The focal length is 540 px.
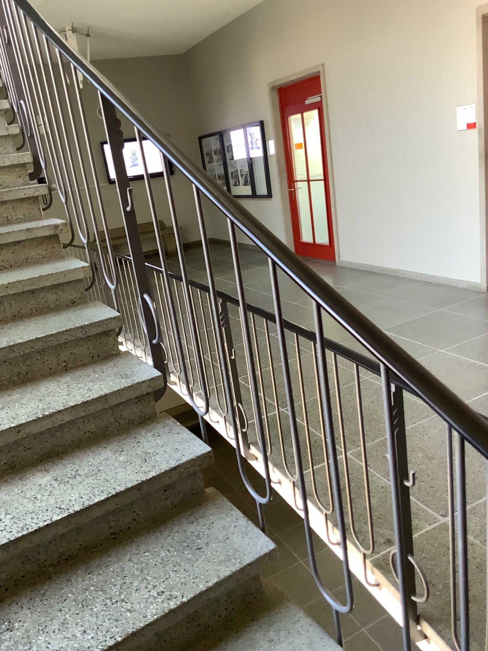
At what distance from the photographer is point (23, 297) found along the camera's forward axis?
83.3 inches

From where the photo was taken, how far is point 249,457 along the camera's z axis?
3104 millimetres

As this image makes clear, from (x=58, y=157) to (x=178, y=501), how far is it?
5.16ft

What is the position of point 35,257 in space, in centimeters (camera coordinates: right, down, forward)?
(-91, -27, 238)

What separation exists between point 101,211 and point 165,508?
1064 mm

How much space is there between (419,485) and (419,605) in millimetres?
507

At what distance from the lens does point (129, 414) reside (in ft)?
5.89

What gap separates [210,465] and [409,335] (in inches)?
121

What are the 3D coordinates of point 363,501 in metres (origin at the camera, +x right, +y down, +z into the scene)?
(0.45, 0.68, 2.00)

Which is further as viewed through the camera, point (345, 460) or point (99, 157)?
point (345, 460)

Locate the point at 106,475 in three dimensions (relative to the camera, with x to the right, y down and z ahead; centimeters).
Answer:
(-39, 45, 154)

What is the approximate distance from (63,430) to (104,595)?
0.54 m

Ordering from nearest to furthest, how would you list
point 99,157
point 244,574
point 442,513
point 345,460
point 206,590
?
1. point 206,590
2. point 244,574
3. point 442,513
4. point 99,157
5. point 345,460

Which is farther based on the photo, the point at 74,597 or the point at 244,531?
the point at 244,531

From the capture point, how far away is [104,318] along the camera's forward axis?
1.99 metres

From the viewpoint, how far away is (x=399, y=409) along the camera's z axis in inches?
64.7

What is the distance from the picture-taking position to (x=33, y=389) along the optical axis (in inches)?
72.0

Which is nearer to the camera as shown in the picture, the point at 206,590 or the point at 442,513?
the point at 206,590

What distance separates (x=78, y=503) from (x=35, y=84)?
175cm

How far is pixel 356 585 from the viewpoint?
7.54 feet

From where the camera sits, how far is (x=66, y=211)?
96.5 inches

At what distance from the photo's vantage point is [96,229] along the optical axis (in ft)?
6.79

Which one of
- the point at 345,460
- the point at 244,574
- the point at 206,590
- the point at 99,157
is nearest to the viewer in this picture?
the point at 206,590
